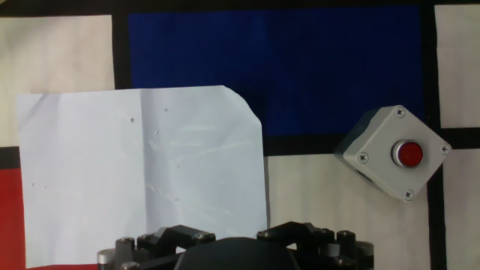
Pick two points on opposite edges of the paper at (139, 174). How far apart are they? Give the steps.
True size ≈ 29.5 cm
Endpoints: (23, 181), (262, 167)
Apparent size = sqrt((262 - 23)^2 + (181 - 167)^2) = 239 px
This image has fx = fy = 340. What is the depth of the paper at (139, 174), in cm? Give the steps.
Depth = focal length * true size / apparent size = 340 * 29.5 / 239 = 42.0 cm
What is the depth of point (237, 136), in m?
0.425
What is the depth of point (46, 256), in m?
0.417
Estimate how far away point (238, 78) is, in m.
0.425
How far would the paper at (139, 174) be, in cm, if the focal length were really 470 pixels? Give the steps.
Depth = focal length * true size / apparent size = 470 * 29.5 / 239 = 58.0 cm
